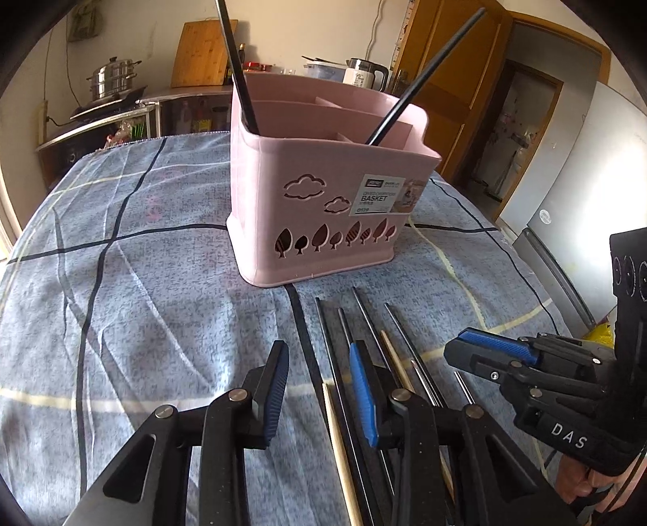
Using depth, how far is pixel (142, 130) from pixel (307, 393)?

49 inches

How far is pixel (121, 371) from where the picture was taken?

4 inches

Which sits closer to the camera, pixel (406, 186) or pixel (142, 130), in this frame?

pixel (406, 186)

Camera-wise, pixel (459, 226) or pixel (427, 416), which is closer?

pixel (427, 416)

